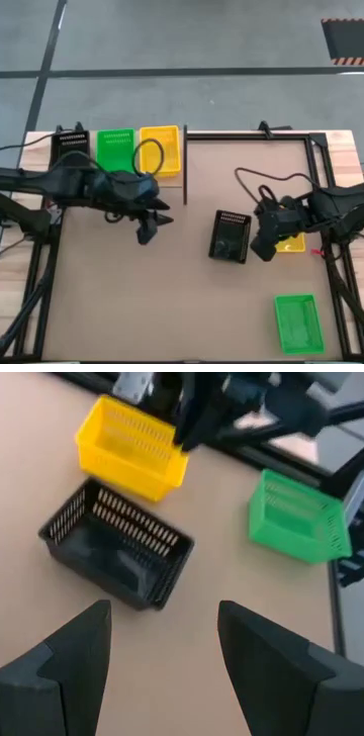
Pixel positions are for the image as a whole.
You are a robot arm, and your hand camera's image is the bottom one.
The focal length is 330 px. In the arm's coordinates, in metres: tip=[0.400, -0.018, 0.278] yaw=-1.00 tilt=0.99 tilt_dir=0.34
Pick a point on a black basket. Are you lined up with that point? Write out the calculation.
Black basket: at (116, 545)
Spot straight below the gripper: (58, 725)
Gap right in the picture ≈ 0.046 m
Gap up in the picture ≈ 0.216 m
Picture right, in the arm's axes = (cos(yaw), sin(yaw)) = (cos(-1.00), sin(-1.00)) = (0.540, -0.841)
Picture up, in the arm's axes = (-sin(yaw), cos(yaw)) = (0.841, 0.540)
Move = gap right × picture right + gap up × picture up = 0.046 × (0.540, -0.841) + 0.216 × (0.841, 0.540) = (0.206, 0.078) m
Goal = tip + move = (0.400, -0.018) + (0.206, 0.078) = (0.606, 0.060) m
Length of the move = √(0.206² + 0.078²) = 0.220 m
Lined up (within 0.02 m)? 0.220 ≥ 0.02, so no
